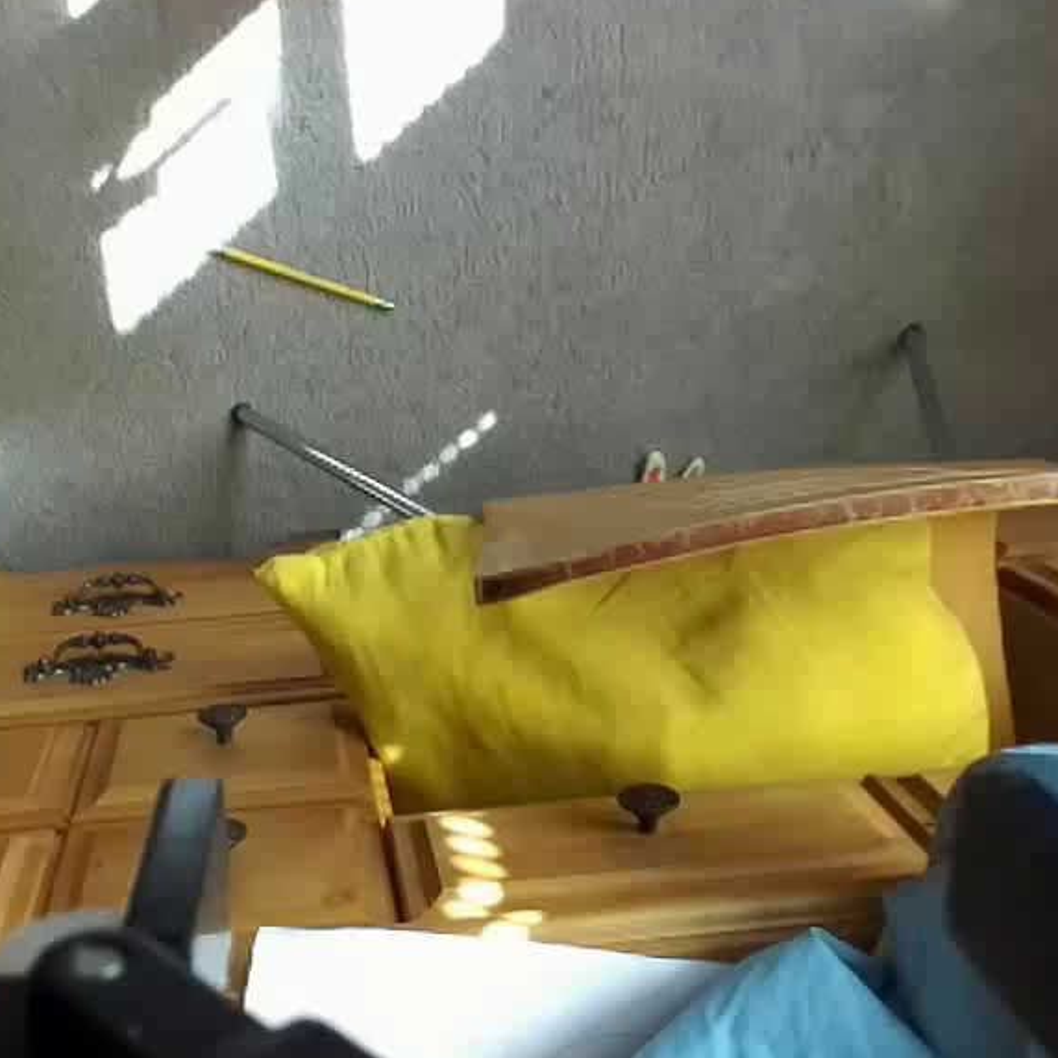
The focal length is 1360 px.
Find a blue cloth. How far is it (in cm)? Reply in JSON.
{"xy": [831, 1031], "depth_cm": 53.3}
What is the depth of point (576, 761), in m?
0.797
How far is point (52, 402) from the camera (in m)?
1.269
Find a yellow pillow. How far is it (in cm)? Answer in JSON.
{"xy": [757, 666], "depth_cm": 79.4}
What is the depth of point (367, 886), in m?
0.672
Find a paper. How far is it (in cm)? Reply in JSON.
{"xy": [494, 1018], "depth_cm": 59.5}
